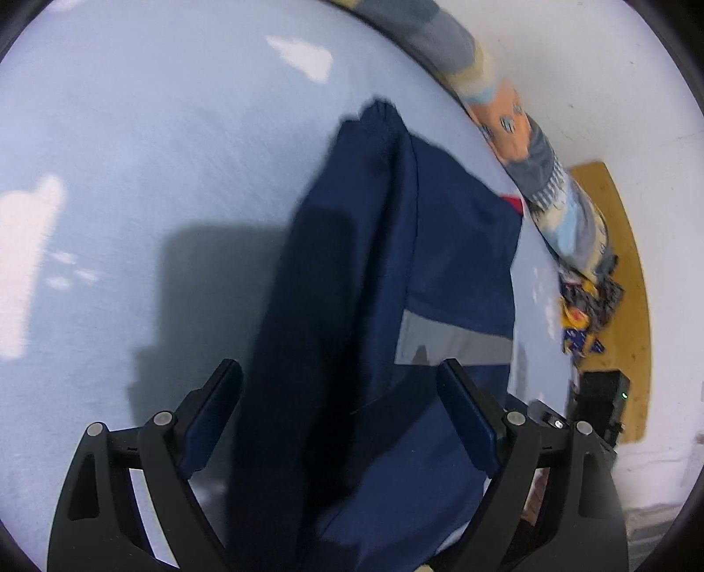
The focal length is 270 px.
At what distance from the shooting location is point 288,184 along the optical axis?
0.464 ft

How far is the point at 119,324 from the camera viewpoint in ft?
0.28

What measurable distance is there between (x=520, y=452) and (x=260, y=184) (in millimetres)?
156

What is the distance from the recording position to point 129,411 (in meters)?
0.08

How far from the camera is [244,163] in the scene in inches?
5.02

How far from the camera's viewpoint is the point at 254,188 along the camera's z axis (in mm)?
129

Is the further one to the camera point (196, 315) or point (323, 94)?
point (323, 94)

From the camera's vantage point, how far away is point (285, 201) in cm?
13.9

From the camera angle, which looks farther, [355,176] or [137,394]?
[355,176]

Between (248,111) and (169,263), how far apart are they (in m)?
0.10

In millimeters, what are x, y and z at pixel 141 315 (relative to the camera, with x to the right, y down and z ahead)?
(-82, 11, 90)

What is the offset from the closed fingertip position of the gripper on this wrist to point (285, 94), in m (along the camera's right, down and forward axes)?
(-0.037, -0.170, 0.020)

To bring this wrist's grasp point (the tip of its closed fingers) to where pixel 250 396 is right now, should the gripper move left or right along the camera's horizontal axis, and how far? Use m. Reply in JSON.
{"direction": "left", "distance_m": 0.038}

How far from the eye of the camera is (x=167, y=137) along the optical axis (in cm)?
10.4

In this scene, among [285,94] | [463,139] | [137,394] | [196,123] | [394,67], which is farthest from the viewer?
[463,139]

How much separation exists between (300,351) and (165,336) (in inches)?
2.34

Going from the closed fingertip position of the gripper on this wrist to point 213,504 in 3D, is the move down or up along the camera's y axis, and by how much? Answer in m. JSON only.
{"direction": "down", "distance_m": 0.070}

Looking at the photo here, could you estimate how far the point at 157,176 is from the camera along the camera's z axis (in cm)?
10.0

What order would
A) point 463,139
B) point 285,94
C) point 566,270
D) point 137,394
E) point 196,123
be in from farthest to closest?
point 566,270 > point 463,139 > point 285,94 > point 196,123 > point 137,394

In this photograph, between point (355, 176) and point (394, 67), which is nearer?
point (355, 176)

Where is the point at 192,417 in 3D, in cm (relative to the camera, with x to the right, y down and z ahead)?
(-4.3, 3.8, 6.5)

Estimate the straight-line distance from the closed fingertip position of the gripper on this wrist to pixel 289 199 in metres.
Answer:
0.09

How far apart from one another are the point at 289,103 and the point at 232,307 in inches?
5.55

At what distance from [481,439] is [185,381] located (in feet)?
0.37

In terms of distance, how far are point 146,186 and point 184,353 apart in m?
0.08

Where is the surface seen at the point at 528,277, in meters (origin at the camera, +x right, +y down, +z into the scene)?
(0.317, -0.019, 0.372)

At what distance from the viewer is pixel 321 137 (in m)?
0.16
